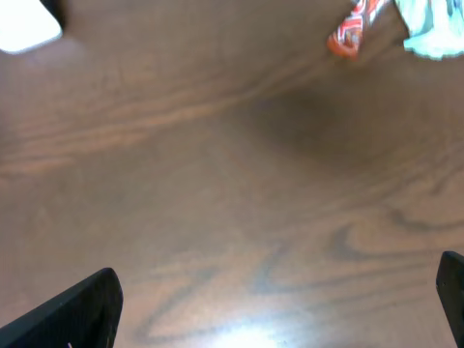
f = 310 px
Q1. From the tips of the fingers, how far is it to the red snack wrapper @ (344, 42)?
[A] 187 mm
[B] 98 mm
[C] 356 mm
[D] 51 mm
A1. C

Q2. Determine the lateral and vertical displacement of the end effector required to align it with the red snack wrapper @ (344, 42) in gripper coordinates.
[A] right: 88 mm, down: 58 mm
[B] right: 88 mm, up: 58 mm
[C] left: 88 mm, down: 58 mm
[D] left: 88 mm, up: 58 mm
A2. B

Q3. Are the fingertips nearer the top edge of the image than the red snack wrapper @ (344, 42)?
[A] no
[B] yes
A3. A

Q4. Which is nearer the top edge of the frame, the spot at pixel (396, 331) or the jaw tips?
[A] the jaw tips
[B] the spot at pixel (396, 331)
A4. A

